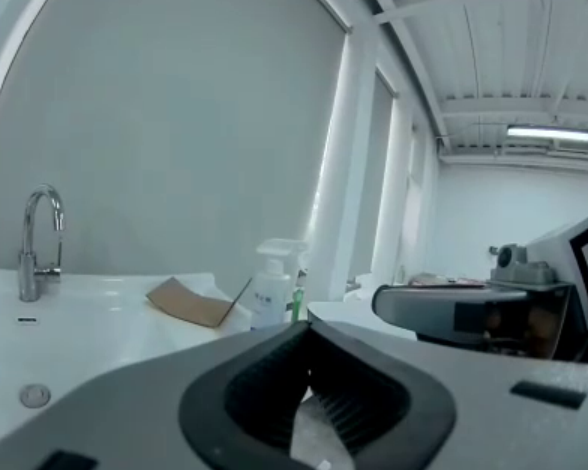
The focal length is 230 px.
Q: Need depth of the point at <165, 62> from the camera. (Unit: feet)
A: About 2.1ft.
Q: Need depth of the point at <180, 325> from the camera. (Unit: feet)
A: About 1.7ft.
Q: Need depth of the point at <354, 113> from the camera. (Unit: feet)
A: About 4.5ft.
